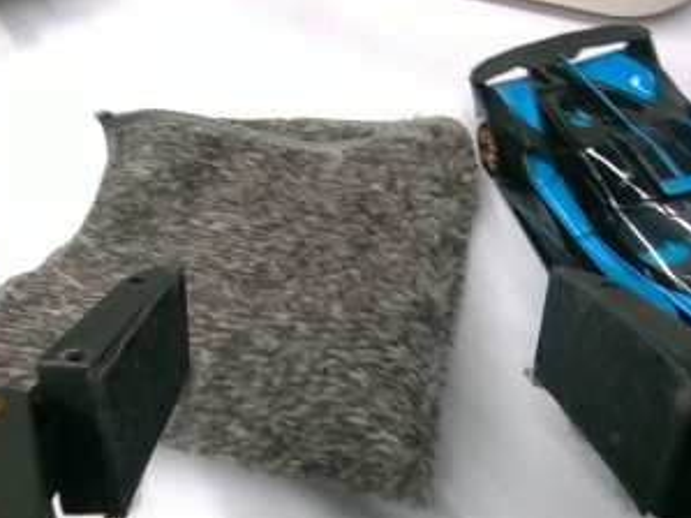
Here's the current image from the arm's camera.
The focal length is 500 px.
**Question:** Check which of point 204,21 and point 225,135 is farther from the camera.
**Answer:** point 204,21

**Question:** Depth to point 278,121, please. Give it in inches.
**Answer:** 8.8 inches

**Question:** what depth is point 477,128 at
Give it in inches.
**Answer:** 8.1 inches

